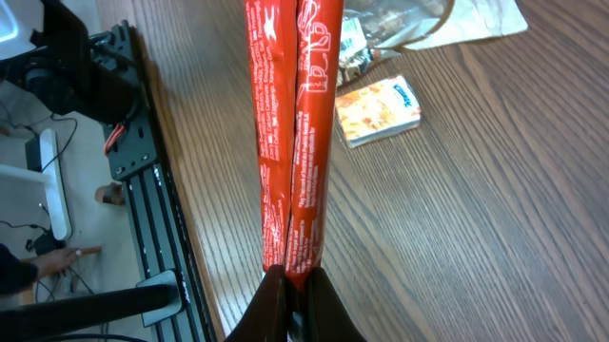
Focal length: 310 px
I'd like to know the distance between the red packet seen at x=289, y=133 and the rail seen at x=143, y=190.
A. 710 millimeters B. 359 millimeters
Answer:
B
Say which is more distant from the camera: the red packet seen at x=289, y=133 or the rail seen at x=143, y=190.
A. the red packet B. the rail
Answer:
B
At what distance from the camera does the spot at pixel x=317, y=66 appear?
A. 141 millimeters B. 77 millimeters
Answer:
B
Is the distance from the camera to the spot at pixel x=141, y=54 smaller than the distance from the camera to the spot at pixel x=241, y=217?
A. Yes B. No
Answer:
B
